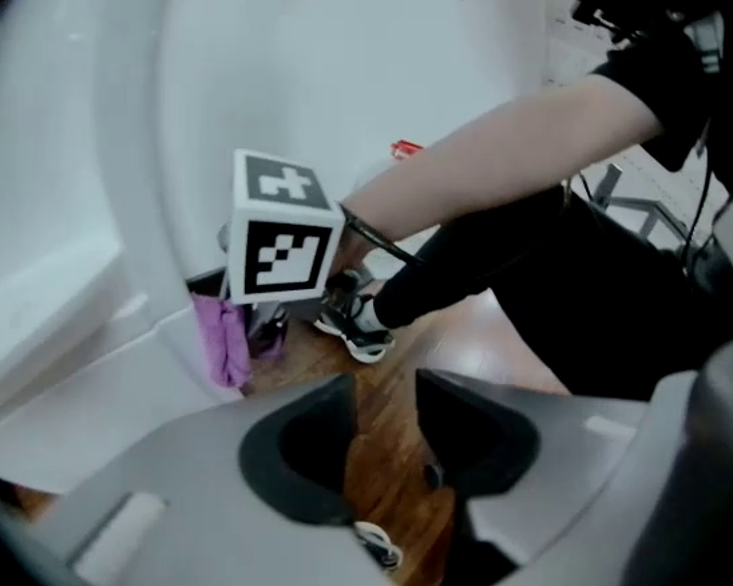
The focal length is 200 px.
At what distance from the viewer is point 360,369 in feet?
1.659

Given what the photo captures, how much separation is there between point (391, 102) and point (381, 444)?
1061mm

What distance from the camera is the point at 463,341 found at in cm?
61.1

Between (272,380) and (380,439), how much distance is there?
0.282 m

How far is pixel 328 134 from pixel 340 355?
66.2 centimetres

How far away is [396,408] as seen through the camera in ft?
1.486

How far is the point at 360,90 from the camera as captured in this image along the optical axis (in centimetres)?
46.2

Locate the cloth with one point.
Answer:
(222, 343)

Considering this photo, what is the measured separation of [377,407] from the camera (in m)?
0.449

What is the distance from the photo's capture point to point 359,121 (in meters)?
0.544

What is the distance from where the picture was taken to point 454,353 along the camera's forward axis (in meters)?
0.576

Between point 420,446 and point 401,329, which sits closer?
point 420,446

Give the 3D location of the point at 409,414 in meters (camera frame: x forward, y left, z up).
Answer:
(0.448, -0.103, -0.296)

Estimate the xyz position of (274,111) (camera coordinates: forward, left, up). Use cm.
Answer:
(36.5, 23.7, 45.0)

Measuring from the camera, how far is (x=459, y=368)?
0.546 meters

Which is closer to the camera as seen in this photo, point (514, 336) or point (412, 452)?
point (412, 452)

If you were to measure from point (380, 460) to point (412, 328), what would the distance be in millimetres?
369

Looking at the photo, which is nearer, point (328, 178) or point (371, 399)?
point (371, 399)
